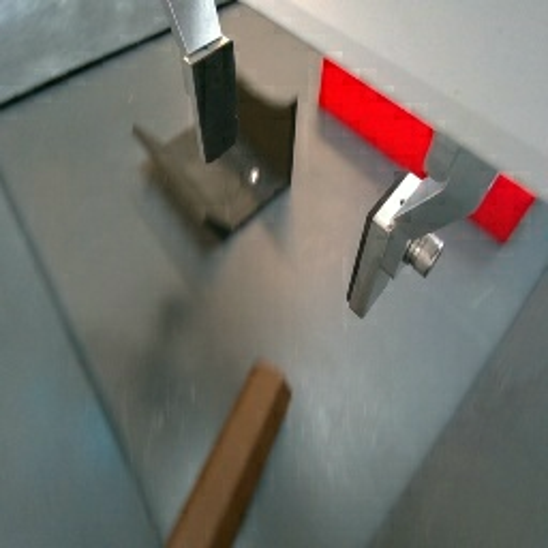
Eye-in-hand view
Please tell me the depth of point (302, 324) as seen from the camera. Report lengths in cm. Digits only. 27.1
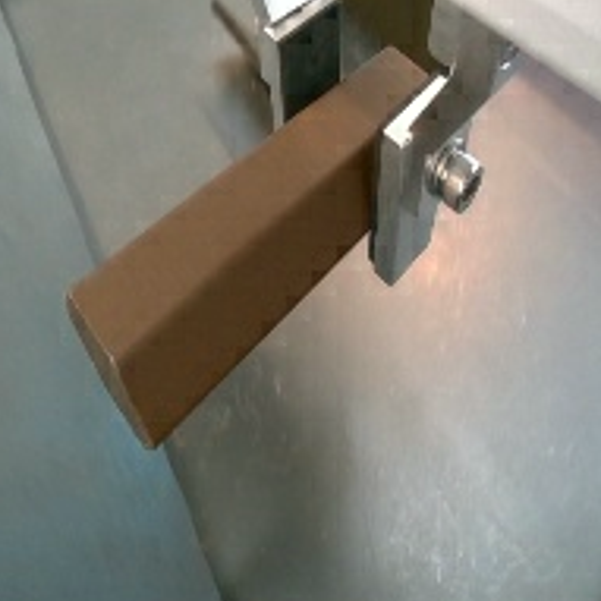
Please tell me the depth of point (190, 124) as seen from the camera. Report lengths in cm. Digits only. 32.3
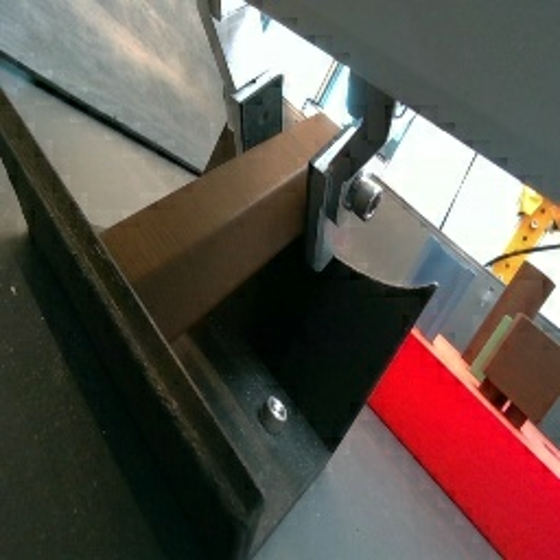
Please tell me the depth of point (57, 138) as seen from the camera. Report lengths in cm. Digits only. 21.1
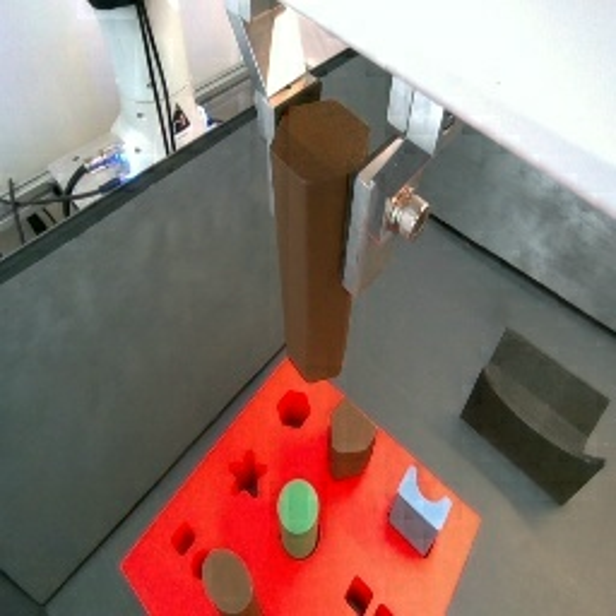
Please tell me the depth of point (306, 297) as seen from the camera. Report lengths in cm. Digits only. 14.9
